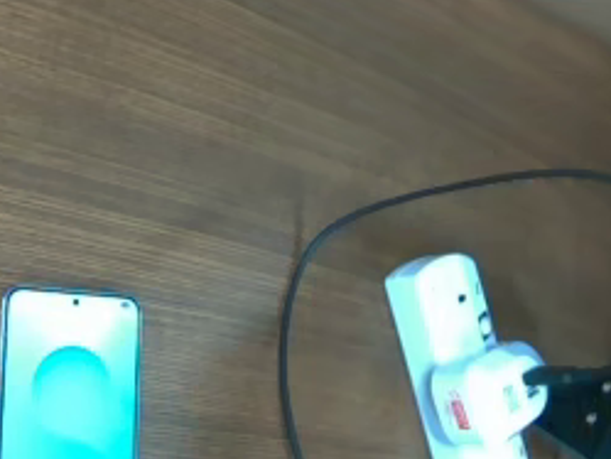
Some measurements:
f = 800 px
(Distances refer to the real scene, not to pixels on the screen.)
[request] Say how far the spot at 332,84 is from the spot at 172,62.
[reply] ~11.4 centimetres
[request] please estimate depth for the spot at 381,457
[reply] ~48.6 centimetres
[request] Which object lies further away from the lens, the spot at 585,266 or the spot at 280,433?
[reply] the spot at 585,266
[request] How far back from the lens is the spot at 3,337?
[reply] ~33.6 centimetres
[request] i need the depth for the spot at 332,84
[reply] ~50.4 centimetres
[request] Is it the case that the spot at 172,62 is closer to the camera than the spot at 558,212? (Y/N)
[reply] Y
